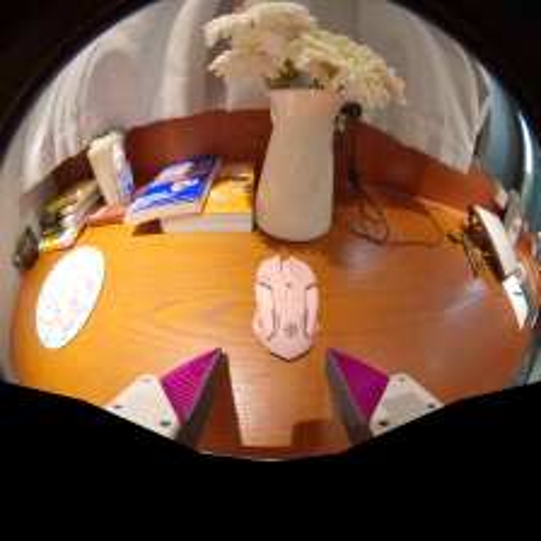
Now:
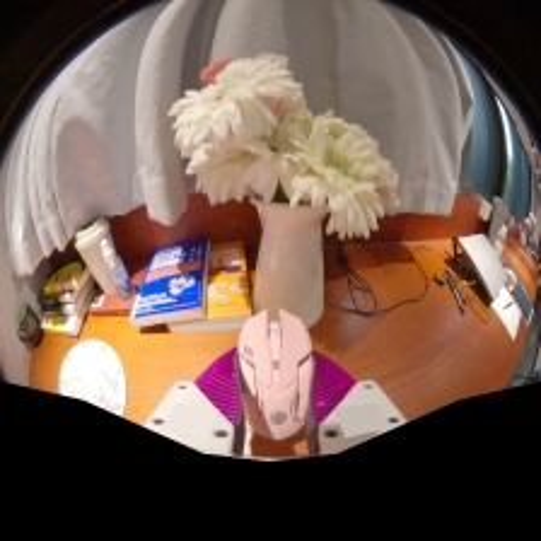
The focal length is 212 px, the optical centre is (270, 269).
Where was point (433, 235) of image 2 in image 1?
[449, 202]
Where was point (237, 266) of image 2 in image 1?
[245, 177]
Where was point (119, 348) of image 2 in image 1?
[107, 251]
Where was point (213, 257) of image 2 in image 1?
[222, 170]
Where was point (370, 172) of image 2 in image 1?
[374, 63]
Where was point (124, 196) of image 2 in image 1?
[144, 110]
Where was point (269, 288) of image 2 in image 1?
[273, 182]
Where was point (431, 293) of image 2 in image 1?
[445, 245]
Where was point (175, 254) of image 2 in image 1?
[184, 166]
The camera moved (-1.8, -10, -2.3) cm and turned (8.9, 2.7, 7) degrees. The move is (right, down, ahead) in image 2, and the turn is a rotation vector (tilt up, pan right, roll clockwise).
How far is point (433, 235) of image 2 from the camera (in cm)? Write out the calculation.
Same point in image 1: (449, 202)
Lens distortion: too large to triangulate
Estimated depth ≈ 57.7 cm
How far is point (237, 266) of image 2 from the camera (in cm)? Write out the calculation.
Same point in image 1: (245, 177)
Lens distortion: too large to triangulate
Estimated depth ≈ 41.3 cm
